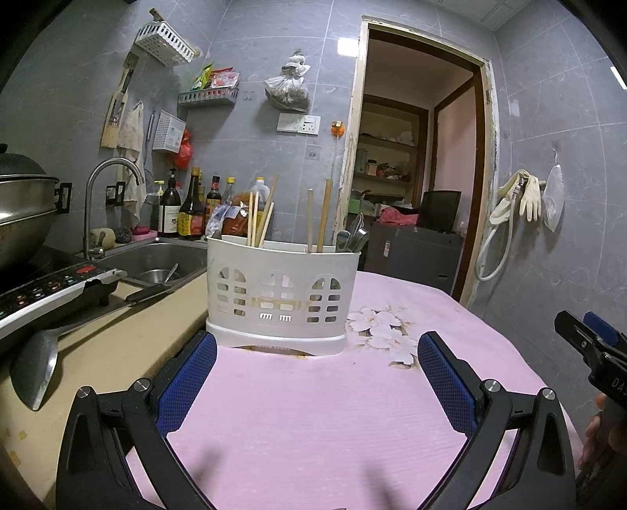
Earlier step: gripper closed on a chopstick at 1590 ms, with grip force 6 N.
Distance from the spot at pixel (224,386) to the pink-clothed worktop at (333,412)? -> approx. 4.3 in
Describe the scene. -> This is a kitchen with grey tiled walls, a sink and a stove on the left, and a table with a pink floral cover in the middle. A white plastic holder with chopsticks and other utensils stands on the table between the open gripper jaws. Bottles line the wall behind the sink, and a doorway leads to another room with shelves.
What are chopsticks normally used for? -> Picking up food
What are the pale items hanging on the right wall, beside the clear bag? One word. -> Gloves
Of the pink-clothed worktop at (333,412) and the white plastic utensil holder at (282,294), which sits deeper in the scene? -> the white plastic utensil holder
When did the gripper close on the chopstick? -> At 1590 ms
